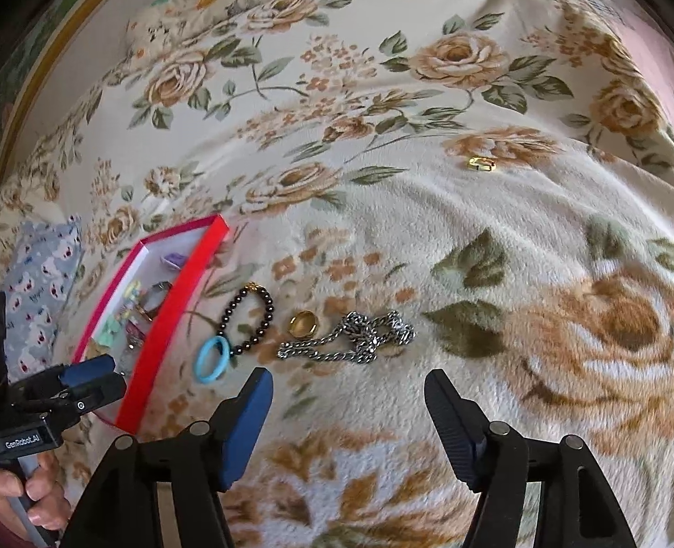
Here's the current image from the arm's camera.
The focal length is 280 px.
I wonder if the box at x=176, y=297 is further away from the camera than the surface at x=186, y=389.

Yep

Is the surface at x=465, y=498 nearer than 6.9 centimetres to the camera or not?

Nope

What is the depth value of the surface at x=132, y=293? Round it.

34 centimetres

How much is the distance from the box at x=176, y=297 to the surface at x=198, y=492? Round it.

27 centimetres

